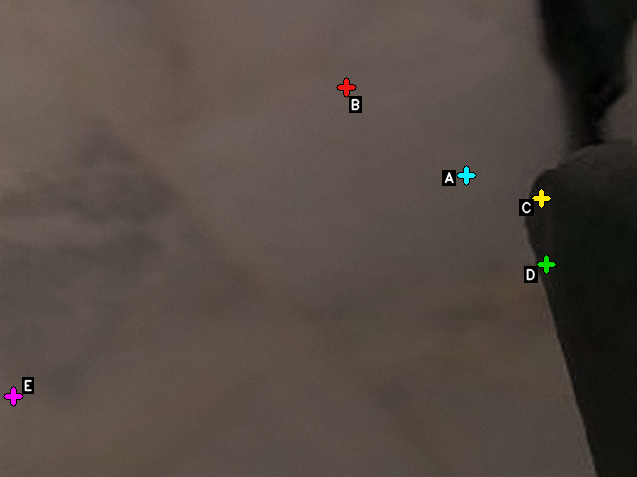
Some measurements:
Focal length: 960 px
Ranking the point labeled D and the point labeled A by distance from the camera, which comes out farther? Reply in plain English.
Of the point labeled D and the point labeled A, the more remote from the camera is the point labeled A.
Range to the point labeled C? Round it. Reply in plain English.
Looking through the camera, the point labeled C is about 11 cm away.
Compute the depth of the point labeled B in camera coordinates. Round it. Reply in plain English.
In camera coordinates, the point labeled B has a depth of 60 cm.
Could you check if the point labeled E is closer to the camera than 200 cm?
yes
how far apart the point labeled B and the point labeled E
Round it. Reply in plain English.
The Euclidean distance from the point labeled B to the point labeled E measures 32 cm.
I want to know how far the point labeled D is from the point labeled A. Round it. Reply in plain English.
The segment joining the point labeled D and the point labeled A has a length of 52 cm.
